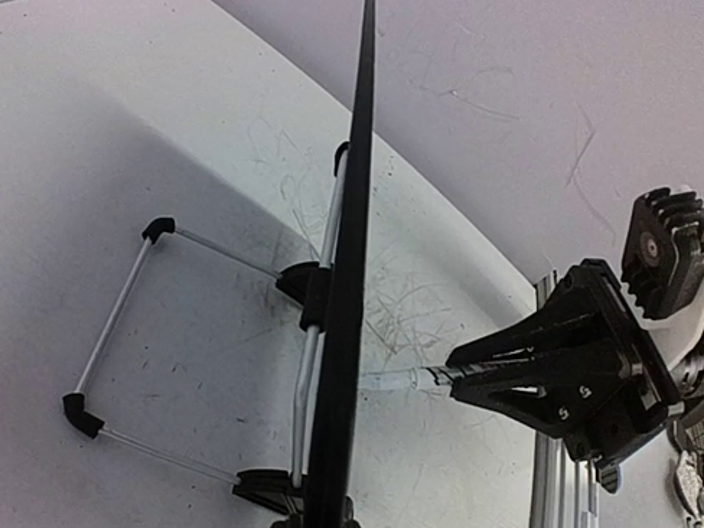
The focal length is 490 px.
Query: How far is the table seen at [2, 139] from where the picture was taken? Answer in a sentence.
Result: The camera sees the table seen at [2, 139] at a depth of 274 mm.
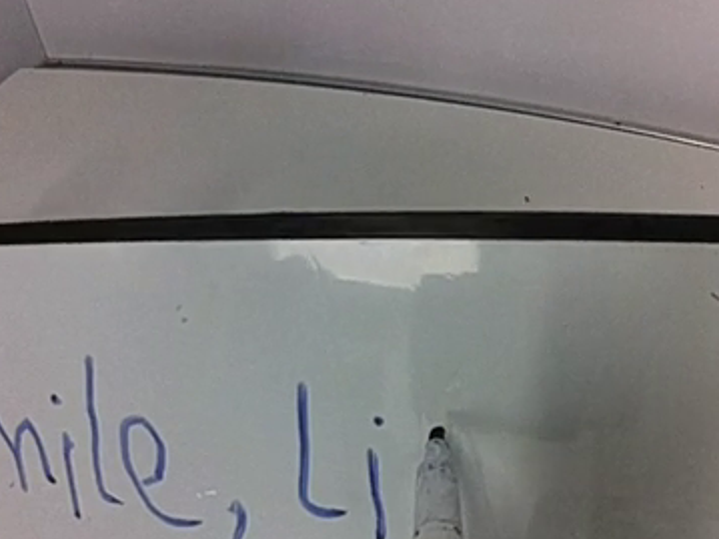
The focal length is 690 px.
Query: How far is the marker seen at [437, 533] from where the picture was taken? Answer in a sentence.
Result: The camera sees the marker seen at [437, 533] at a depth of 112 mm.
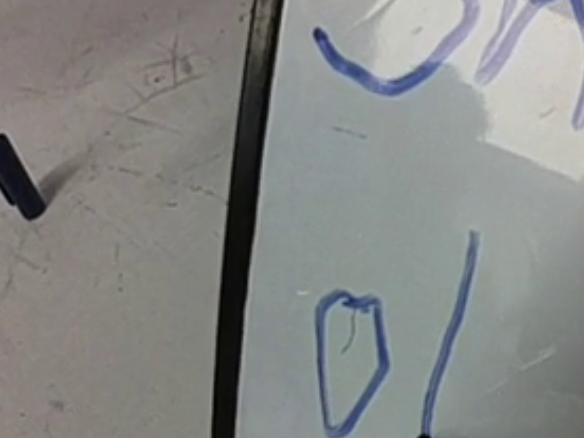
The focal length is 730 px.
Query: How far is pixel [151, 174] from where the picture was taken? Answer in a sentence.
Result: The camera sees pixel [151, 174] at a depth of 305 mm.
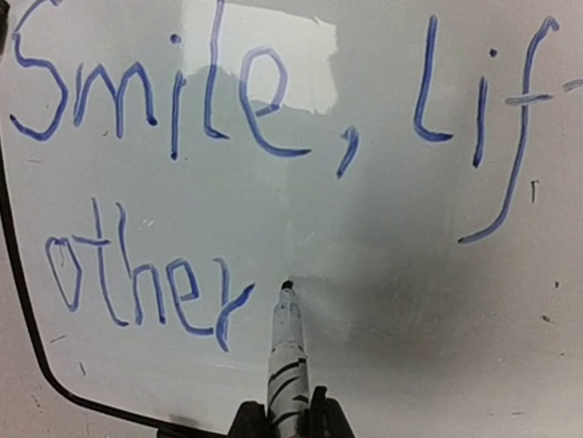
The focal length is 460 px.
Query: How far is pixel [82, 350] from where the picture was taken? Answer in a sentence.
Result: The camera sees pixel [82, 350] at a depth of 182 mm.
